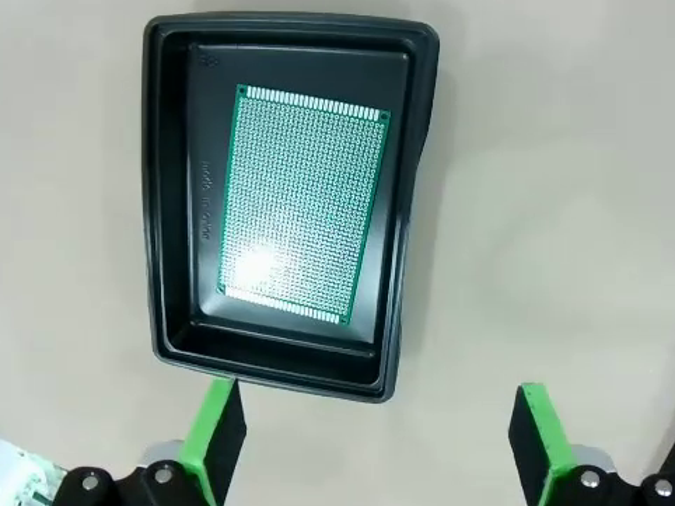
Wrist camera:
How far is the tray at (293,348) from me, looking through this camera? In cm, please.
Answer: 28.6 cm
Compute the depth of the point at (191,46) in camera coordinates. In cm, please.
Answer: 23.8 cm
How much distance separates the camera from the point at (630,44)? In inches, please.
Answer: 7.7 in
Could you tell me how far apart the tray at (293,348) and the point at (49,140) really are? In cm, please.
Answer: 20.4 cm
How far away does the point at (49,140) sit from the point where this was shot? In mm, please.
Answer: 281 mm
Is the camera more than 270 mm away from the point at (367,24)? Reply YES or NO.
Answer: NO
